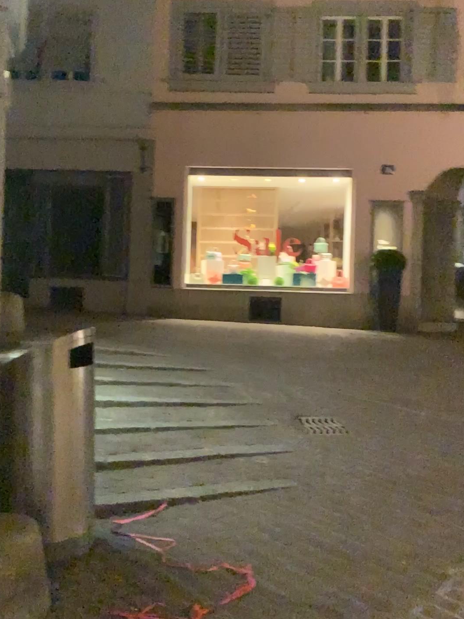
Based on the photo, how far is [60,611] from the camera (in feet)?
10.3

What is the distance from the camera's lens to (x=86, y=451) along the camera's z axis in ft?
12.2

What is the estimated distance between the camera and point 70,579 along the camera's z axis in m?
3.41

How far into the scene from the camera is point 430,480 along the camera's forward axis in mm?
4686

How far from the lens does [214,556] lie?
3.64 meters

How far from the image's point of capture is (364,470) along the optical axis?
484 centimetres

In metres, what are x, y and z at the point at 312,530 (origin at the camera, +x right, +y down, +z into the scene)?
(0.45, 1.23, 3.95)

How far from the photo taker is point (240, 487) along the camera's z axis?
454 centimetres

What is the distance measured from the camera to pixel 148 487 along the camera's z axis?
4.49m

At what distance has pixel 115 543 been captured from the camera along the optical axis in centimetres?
377
